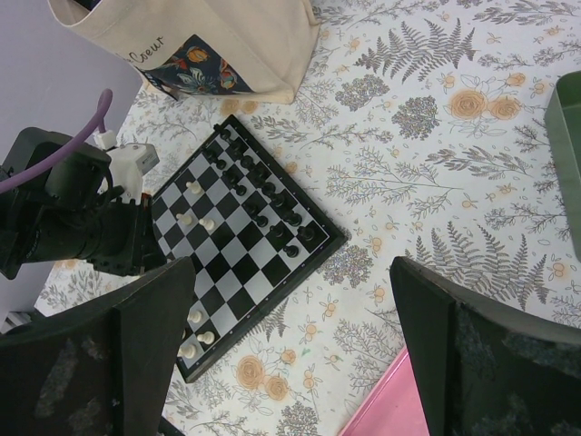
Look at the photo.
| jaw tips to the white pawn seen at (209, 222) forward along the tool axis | 25.0 cm |
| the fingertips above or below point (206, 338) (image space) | above |
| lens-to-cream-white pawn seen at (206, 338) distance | 46.4 cm |
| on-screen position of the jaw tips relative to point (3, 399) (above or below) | above |
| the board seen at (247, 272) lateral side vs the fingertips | left |
